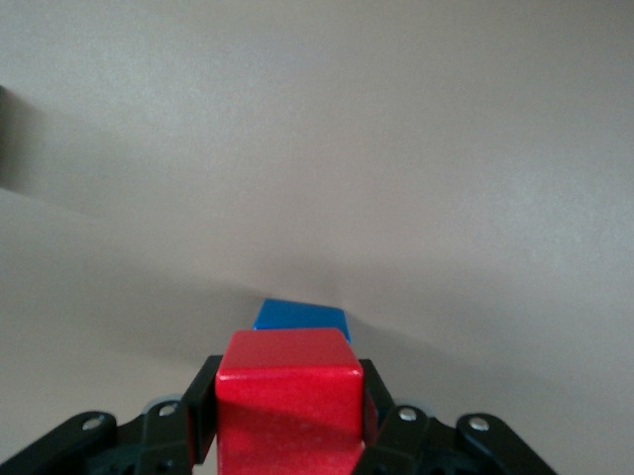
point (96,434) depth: 4 inches
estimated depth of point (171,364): 9 inches
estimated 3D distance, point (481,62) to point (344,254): 5 inches
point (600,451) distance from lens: 10 inches
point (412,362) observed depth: 9 inches
